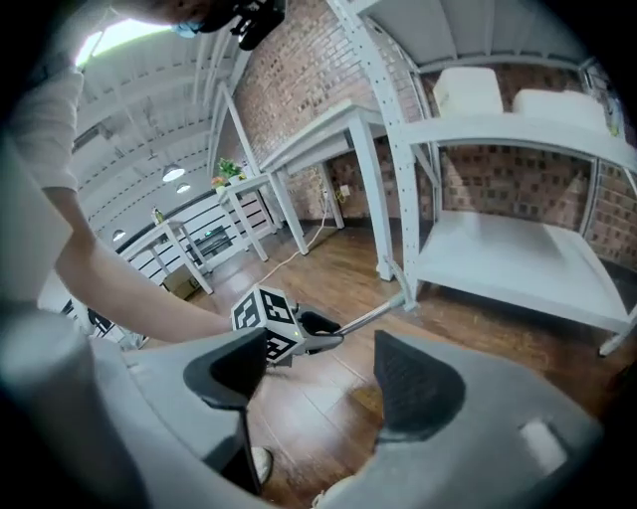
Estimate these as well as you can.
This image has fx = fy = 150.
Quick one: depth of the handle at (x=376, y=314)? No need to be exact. Approx. 0.24 m.
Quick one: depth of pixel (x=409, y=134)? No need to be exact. Approx. 0.28 m.
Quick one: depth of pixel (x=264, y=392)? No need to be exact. Approx. 0.43 m.
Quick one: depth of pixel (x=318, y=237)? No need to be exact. Approx. 1.50 m.
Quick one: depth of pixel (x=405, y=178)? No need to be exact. Approx. 0.36 m.
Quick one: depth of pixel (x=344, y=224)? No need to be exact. Approx. 1.51 m.
